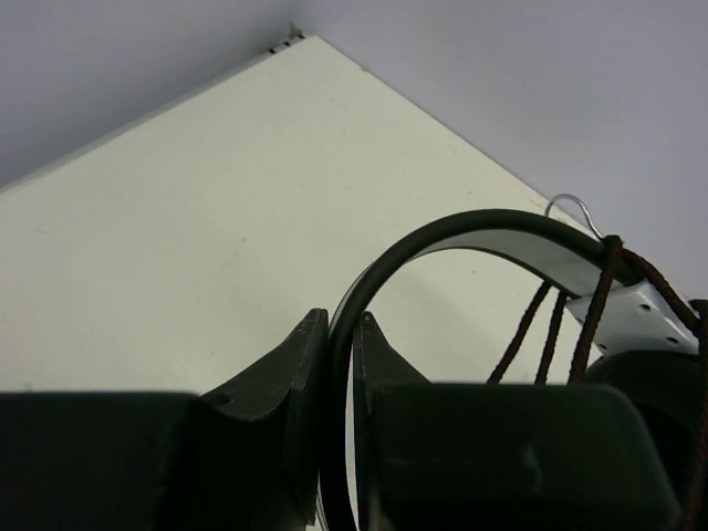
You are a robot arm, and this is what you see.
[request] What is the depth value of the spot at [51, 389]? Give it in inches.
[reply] 12.3 in
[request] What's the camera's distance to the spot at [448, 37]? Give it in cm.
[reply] 47.5 cm
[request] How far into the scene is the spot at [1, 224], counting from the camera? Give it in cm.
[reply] 36.5 cm
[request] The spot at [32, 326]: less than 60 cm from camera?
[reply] Yes
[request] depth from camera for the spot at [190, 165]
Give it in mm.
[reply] 438 mm
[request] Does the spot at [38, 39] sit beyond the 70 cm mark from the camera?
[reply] No
